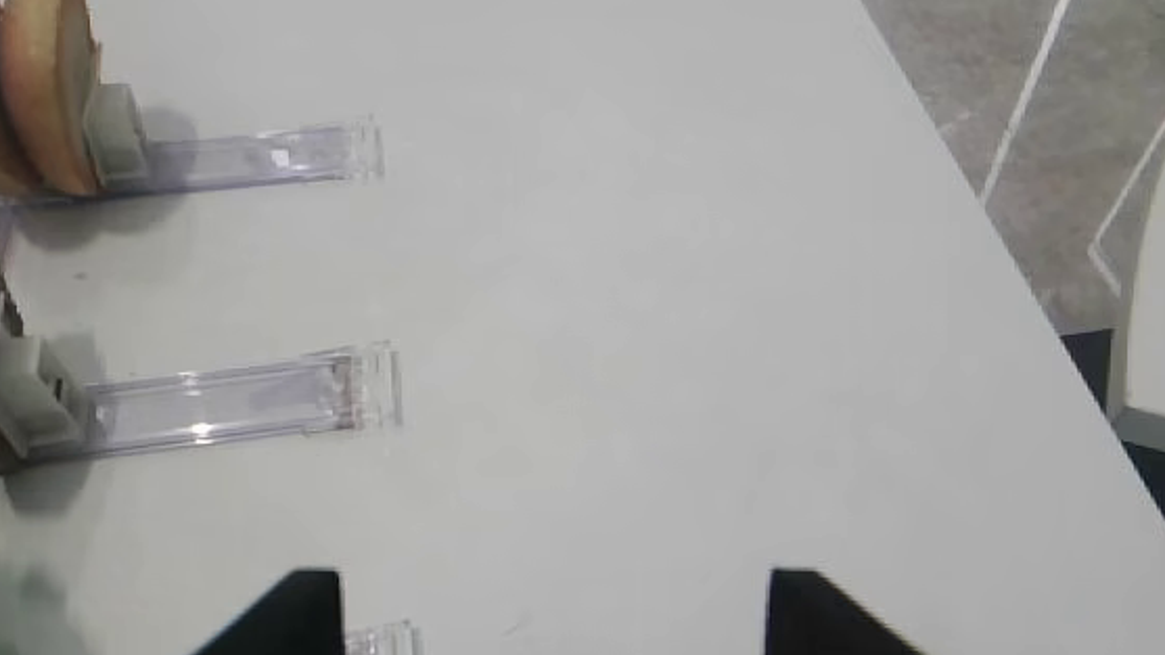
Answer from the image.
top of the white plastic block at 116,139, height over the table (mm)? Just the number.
39
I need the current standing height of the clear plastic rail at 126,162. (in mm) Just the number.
37
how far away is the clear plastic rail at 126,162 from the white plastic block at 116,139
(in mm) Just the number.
11
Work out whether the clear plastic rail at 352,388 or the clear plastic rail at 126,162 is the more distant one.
clear plastic rail at 126,162
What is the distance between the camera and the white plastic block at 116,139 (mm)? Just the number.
463
